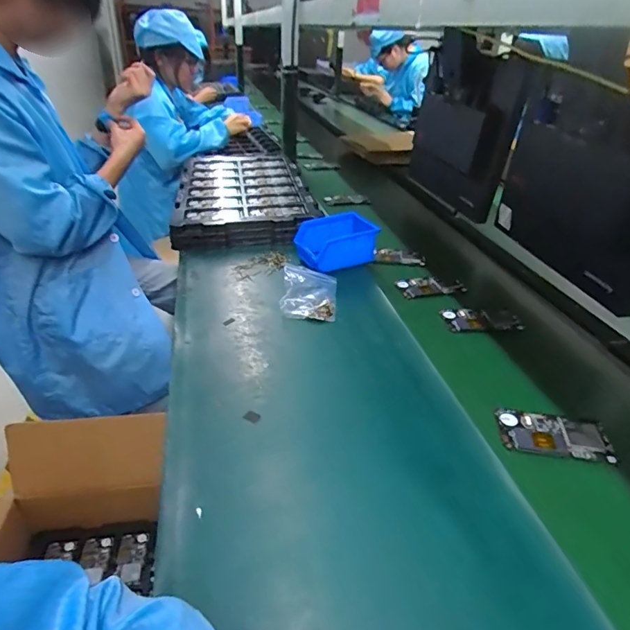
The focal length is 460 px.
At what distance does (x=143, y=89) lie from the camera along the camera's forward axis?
105.6 centimetres

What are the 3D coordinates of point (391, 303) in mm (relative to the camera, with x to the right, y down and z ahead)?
(134, -19, 806)

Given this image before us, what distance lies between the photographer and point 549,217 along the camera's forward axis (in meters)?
0.829

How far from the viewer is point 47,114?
942mm

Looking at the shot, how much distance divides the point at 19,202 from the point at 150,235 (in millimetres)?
837

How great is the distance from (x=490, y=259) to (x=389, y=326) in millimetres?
432

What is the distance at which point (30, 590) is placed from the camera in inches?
10.99

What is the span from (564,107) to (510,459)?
56.9cm

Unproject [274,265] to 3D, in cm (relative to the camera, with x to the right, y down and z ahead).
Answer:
(-7.9, -9.6, 89.7)

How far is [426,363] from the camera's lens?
65.3 centimetres

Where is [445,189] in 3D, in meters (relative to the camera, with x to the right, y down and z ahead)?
(0.329, -0.317, 1.155)

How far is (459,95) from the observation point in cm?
104.1

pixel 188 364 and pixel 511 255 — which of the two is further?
pixel 511 255

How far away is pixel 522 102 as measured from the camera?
880 millimetres

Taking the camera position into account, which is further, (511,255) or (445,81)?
(445,81)

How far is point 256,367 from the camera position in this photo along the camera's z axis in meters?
0.639

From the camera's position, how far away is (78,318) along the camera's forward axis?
0.998m

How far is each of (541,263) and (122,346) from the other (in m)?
0.910

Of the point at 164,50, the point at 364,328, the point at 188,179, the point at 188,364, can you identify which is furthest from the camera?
the point at 164,50

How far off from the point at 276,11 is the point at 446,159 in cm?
87.5

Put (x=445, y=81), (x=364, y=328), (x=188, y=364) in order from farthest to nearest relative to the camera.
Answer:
(x=445, y=81)
(x=364, y=328)
(x=188, y=364)

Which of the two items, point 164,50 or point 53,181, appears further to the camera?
point 164,50

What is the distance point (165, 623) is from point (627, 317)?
2.352 ft
